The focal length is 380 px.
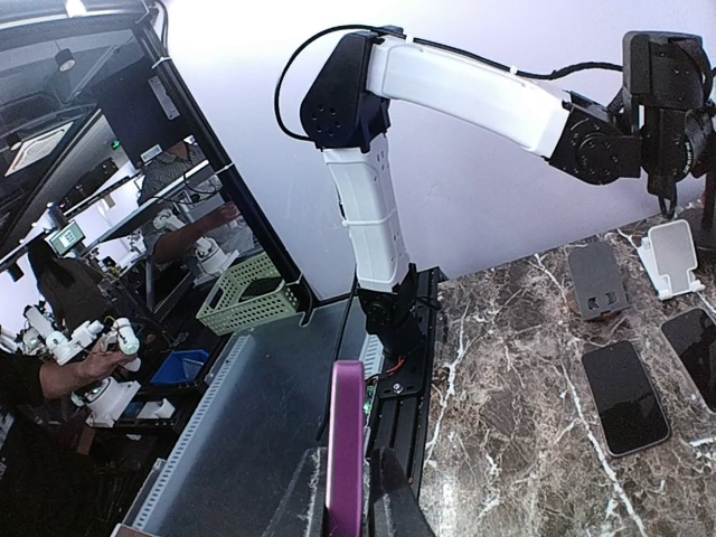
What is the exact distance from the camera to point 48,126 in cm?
351.7

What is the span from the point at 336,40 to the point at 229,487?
72.1cm

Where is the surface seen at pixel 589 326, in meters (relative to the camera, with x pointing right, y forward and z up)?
(0.322, 0.439, -0.075)

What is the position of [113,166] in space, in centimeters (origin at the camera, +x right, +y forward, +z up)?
(-364.7, 508.0, 161.3)

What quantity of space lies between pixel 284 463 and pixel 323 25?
67.8 centimetres

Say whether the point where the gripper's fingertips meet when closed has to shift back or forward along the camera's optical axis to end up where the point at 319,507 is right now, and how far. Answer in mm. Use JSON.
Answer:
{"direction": "back", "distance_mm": 28}

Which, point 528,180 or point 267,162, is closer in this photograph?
point 528,180

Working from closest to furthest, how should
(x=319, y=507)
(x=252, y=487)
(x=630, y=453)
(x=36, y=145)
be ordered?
(x=319, y=507), (x=630, y=453), (x=252, y=487), (x=36, y=145)

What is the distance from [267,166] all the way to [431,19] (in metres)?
0.396

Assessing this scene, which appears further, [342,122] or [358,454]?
[342,122]

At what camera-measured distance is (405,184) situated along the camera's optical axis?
664 millimetres

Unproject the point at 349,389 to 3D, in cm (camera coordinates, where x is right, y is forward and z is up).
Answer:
(0.1, 9.0, -2.9)

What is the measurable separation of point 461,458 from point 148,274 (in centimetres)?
366.3

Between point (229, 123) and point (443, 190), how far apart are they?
1.361 feet

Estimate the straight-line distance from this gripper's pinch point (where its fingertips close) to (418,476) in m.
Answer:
0.363

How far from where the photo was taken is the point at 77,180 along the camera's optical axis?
475.7 centimetres

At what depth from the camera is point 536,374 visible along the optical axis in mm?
429

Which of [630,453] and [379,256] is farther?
[379,256]

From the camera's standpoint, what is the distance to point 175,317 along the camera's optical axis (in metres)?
3.474

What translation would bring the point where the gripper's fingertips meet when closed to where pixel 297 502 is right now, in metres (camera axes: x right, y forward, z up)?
(-0.011, -0.027, 0.005)

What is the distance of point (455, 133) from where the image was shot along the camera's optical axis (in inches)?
23.39

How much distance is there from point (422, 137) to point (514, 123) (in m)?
0.346

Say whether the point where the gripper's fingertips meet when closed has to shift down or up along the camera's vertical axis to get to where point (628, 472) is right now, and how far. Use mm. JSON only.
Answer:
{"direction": "down", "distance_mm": 144}

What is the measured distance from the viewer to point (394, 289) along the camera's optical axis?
18.95 inches

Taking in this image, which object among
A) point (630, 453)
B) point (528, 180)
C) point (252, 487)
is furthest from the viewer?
point (528, 180)

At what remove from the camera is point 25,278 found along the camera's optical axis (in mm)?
2448

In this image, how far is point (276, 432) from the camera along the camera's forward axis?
56.2 centimetres
